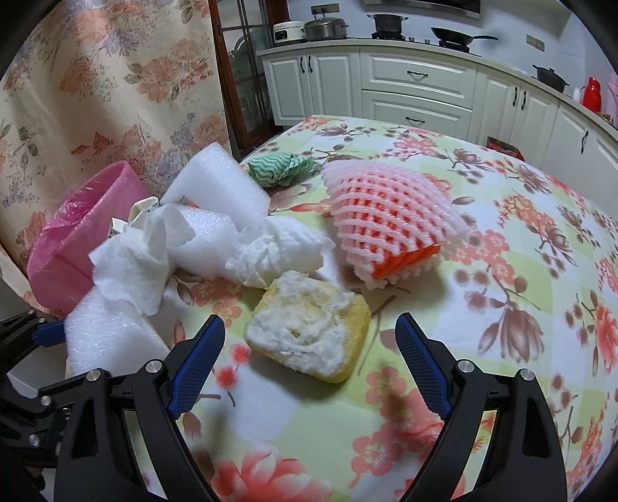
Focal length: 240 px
**Question:** What's the camera depth reading for the yellow sponge at column 309, row 331 (centimetres)? Digits only.
**Answer:** 12.1

**Question:** Compute the depth of the surface at column 309, row 65 in camera coordinates. In centimetres, please. Digits only.
**Answer:** 126.5

**Question:** what depth is the surface at column 162, row 137 at
In centimetres, please. Digits only.
**Answer:** 39.3

**Question:** camera to the surface at column 274, row 412 distance pls
In centimetres, please. Digits only.
**Answer:** 11.9

**Question:** Is the camera closer to the surface at column 283, row 170 than to the surface at column 326, row 388? Yes or no?
**Answer:** No.

